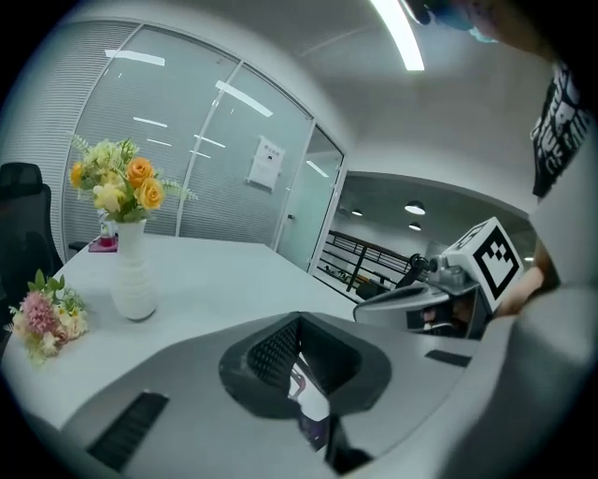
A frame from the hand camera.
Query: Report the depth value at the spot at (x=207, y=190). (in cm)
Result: Looks like 109.2 centimeters.
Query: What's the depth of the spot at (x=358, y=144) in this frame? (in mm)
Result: It's about 2319 millimeters away.
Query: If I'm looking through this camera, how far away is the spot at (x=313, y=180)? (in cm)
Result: The spot at (x=313, y=180) sits about 254.5 centimeters away.
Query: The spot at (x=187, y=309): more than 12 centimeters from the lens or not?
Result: yep
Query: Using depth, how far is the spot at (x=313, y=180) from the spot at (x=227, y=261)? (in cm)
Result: 238.7 centimeters or so.
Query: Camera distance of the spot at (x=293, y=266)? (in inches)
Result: About 32.1 inches from the camera.
